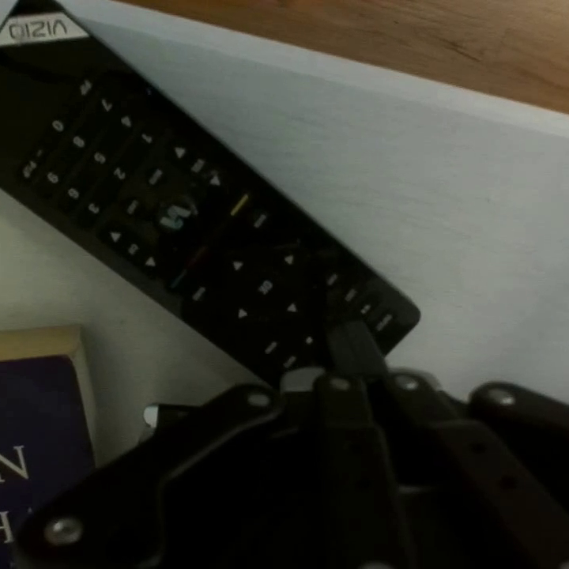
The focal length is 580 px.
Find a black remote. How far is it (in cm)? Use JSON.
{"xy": [61, 123], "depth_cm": 17.4}
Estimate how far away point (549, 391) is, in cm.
24.3
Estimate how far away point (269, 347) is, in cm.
20.1
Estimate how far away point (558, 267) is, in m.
0.224
